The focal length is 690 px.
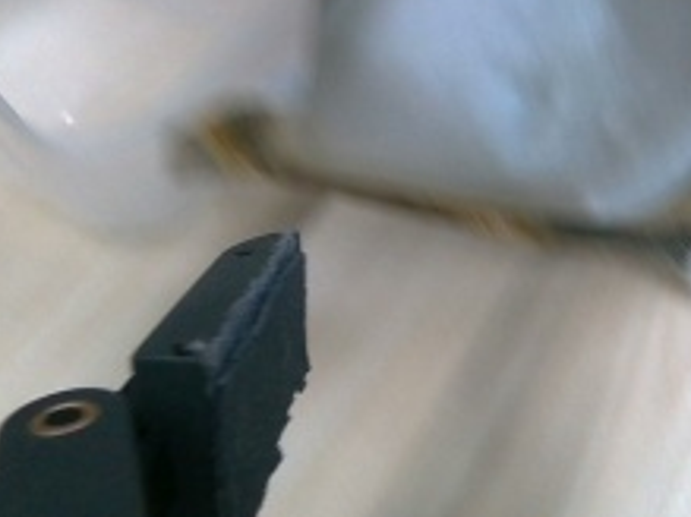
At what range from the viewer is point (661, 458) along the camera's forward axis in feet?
0.550

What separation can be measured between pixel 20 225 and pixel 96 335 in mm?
44

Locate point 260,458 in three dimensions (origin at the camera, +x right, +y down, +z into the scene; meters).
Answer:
(-0.010, 0.024, 0.084)

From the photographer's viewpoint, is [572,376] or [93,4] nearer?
[572,376]

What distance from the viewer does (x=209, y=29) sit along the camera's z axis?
9.76 inches

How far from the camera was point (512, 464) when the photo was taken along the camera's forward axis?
16.9 centimetres

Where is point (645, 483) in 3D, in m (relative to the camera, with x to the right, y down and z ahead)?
(0.075, 0.057, 0.165)

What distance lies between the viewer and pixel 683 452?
168 mm

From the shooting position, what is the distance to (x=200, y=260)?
8.00 inches

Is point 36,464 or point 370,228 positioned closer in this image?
point 36,464

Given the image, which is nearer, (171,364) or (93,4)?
(171,364)

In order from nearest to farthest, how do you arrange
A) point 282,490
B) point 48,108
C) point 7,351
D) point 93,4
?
point 282,490
point 7,351
point 48,108
point 93,4

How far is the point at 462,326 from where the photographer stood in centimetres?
18.9

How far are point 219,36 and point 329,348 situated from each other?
124mm

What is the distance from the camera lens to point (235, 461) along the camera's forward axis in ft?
0.246

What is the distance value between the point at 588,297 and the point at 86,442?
0.511 feet

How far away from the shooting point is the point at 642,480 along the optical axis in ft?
0.543

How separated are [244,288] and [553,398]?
12.0 cm

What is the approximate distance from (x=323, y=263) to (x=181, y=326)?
125 millimetres

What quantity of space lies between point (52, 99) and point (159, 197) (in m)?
0.058

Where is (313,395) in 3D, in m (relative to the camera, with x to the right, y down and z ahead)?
(-0.007, 0.035, 0.182)

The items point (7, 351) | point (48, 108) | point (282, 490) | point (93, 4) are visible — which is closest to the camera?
point (282, 490)

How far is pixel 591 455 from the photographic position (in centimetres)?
16.9
